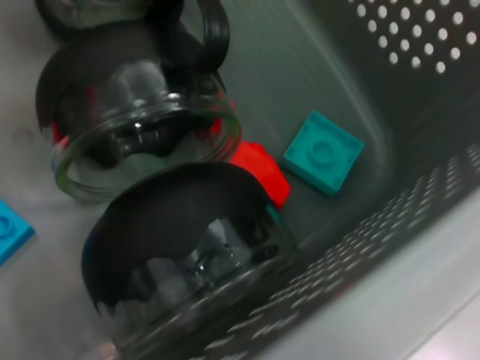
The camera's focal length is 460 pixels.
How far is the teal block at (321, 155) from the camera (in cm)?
24.4
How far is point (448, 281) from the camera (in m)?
0.064
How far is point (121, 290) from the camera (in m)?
0.140
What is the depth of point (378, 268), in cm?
6.2
